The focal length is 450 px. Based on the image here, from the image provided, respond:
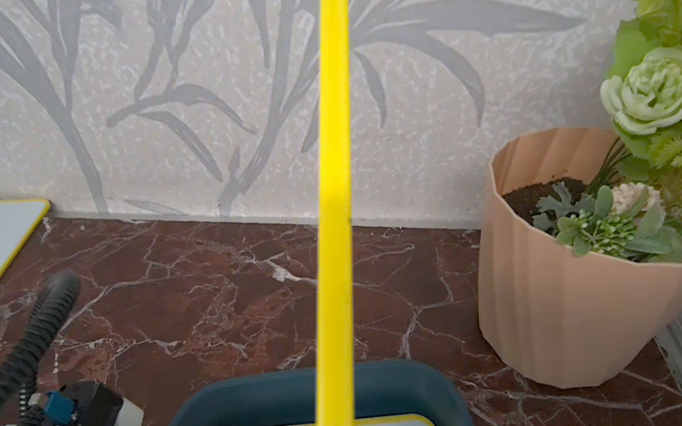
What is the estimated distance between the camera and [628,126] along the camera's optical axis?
0.33 m

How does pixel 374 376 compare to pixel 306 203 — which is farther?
pixel 306 203

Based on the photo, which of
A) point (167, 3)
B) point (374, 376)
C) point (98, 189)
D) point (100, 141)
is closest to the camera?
point (374, 376)

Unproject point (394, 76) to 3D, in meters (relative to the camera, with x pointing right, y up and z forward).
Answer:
(0.065, 0.156, 0.593)

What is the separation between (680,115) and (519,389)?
27.3 centimetres

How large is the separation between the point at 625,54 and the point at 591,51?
0.24 meters

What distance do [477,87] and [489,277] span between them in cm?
25.4

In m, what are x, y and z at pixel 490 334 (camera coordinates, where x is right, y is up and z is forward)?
(0.160, -0.124, 0.482)

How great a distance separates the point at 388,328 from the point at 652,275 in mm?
268

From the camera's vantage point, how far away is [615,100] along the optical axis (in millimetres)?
338

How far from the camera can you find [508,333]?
443 mm

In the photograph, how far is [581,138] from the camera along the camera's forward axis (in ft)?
1.58

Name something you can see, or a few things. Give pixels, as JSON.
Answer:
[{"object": "whiteboard", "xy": [332, 145]}]

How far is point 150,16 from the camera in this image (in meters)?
0.57

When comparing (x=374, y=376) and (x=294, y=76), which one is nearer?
(x=374, y=376)

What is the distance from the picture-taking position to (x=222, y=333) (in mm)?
518

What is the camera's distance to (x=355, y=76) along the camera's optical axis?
0.60 metres

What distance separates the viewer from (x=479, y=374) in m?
0.47
